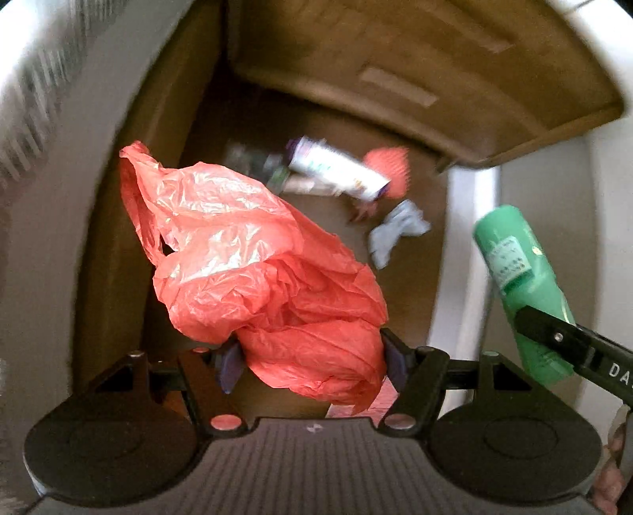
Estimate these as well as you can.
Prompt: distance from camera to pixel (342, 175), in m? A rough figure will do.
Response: 0.49m

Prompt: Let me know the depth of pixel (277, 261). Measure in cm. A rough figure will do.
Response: 11cm

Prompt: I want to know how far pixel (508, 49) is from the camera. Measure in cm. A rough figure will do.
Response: 21cm

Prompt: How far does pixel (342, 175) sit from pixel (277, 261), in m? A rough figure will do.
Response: 0.41m

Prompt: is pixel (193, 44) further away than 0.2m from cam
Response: yes

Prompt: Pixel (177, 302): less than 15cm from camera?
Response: yes

